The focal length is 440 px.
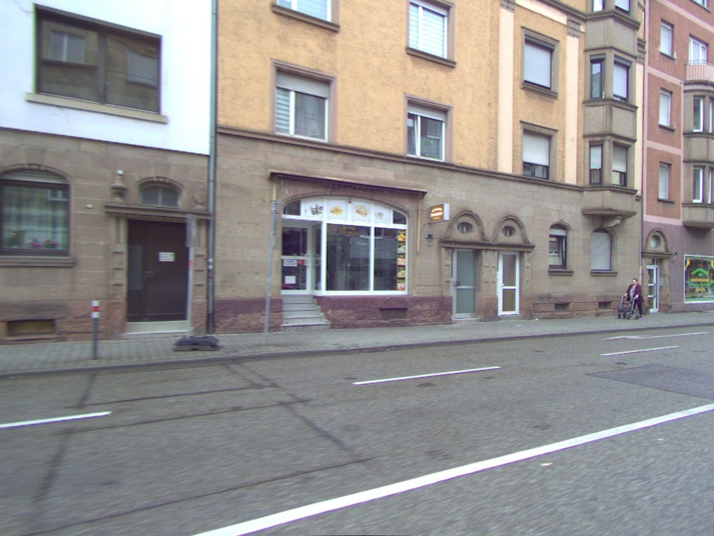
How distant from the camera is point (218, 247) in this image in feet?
35.3

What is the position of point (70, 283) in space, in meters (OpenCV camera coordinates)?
(-6.00, 0.31, 9.31)

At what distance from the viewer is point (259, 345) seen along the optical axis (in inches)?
361

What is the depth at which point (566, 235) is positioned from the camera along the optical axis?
1722 centimetres

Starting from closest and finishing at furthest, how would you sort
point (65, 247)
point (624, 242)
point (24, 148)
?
1. point (24, 148)
2. point (65, 247)
3. point (624, 242)

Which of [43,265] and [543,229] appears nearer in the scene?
[43,265]

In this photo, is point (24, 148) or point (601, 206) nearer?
point (24, 148)

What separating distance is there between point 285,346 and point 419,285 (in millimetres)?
5727

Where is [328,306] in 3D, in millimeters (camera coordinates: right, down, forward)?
(-784, 1023, 12074)

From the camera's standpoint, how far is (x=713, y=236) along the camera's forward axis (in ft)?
74.3

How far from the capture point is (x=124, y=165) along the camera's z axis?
32.1 feet

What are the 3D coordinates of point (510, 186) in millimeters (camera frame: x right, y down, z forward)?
(5451, -2798, 15574)

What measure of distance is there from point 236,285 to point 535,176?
11.4 meters

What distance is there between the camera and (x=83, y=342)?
8.96 meters

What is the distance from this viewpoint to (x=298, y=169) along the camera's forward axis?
38.6 ft

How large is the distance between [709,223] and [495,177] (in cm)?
1398

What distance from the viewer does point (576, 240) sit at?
17.3 meters

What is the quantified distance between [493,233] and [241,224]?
8618 millimetres

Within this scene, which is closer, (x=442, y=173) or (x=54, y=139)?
(x=54, y=139)

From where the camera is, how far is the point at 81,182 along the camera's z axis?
9.38m

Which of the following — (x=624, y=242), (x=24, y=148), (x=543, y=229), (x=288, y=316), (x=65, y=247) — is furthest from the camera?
(x=624, y=242)

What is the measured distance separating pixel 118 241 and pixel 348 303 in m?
5.87

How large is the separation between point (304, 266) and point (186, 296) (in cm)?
341
